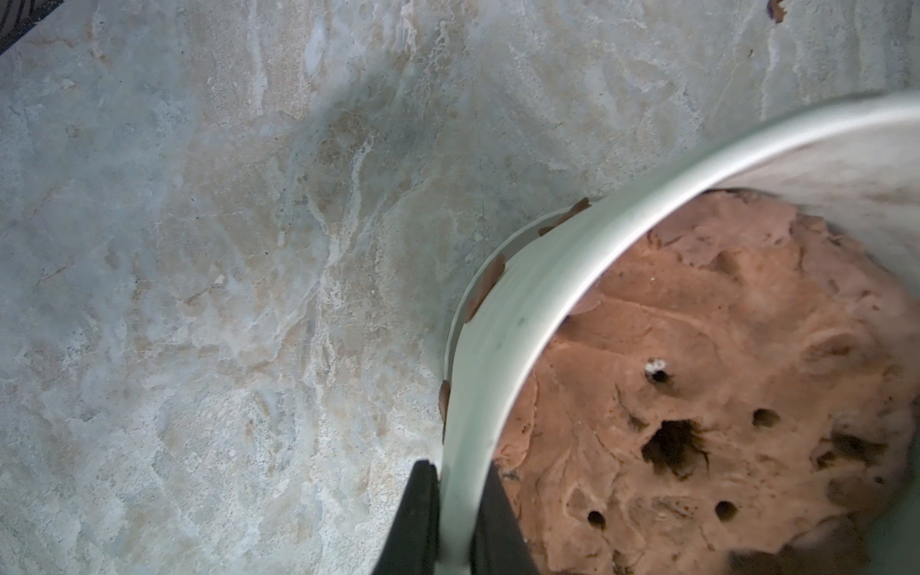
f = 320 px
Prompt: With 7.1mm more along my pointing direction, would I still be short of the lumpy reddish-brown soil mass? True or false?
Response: true

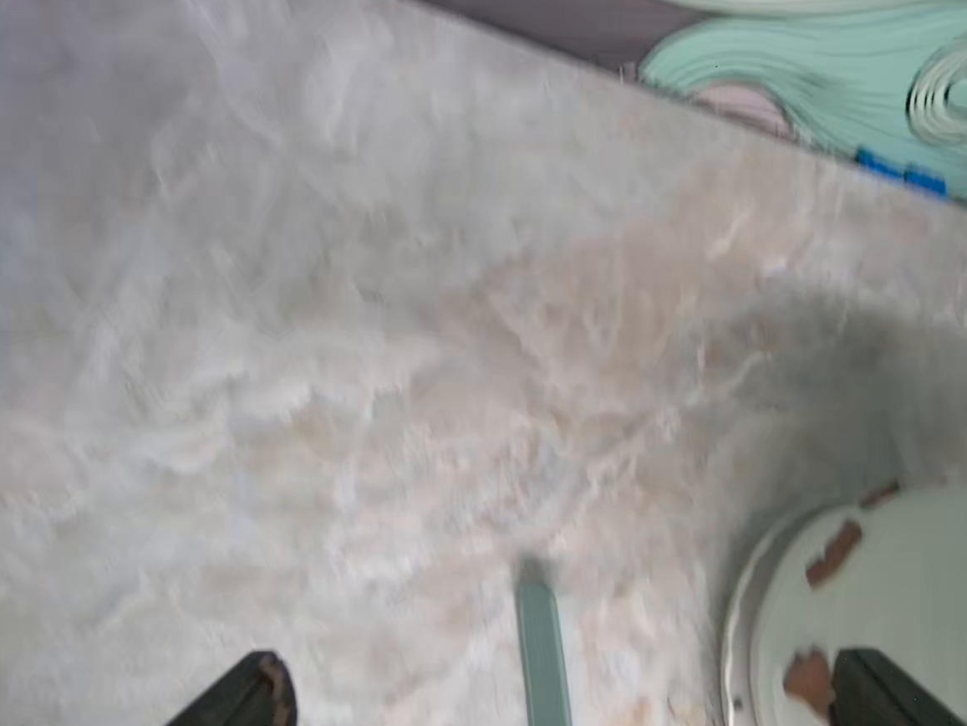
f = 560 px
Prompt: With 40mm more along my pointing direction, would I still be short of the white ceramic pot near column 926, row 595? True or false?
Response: true

